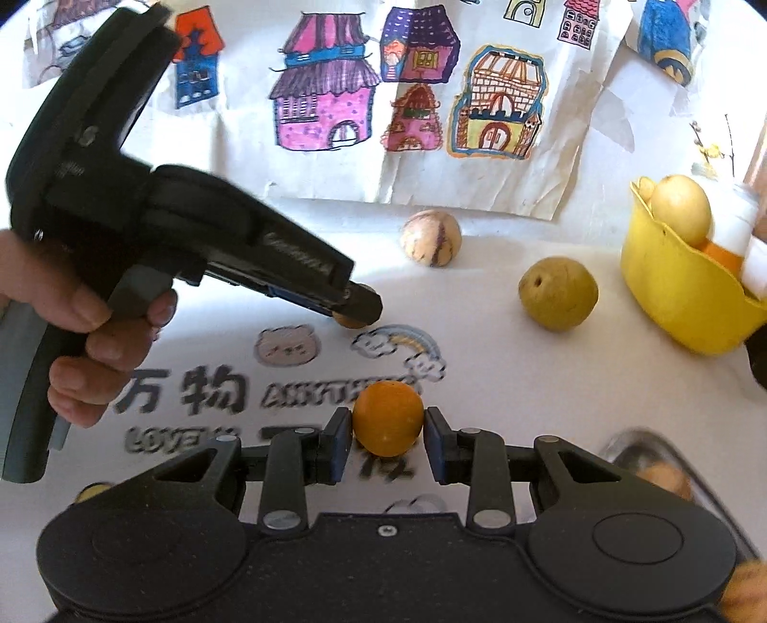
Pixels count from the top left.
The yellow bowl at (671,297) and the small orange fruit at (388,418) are 10.5 inches apart.
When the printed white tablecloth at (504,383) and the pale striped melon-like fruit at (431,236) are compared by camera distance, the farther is the pale striped melon-like fruit.
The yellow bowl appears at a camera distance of 9.1 inches.
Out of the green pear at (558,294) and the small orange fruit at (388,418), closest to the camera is the small orange fruit.
